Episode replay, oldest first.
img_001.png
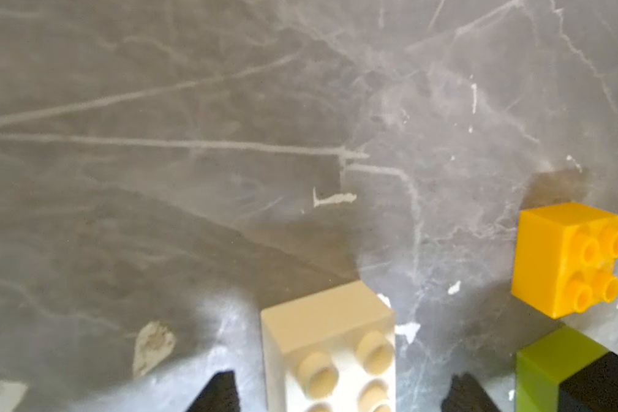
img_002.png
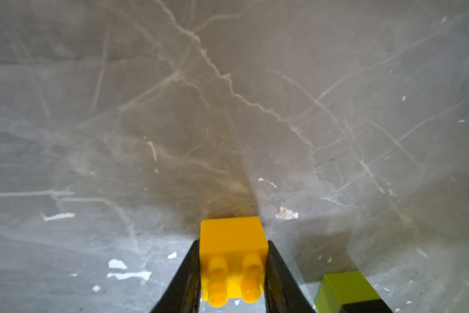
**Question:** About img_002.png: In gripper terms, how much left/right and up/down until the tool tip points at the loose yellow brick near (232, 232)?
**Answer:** right: 0.1 inches; up: 0.5 inches

